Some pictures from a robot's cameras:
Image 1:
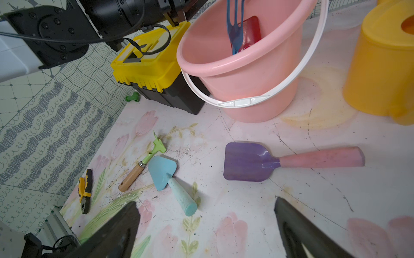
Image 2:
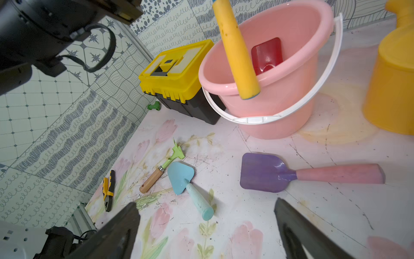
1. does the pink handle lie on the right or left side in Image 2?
right
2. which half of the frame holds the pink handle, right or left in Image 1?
right
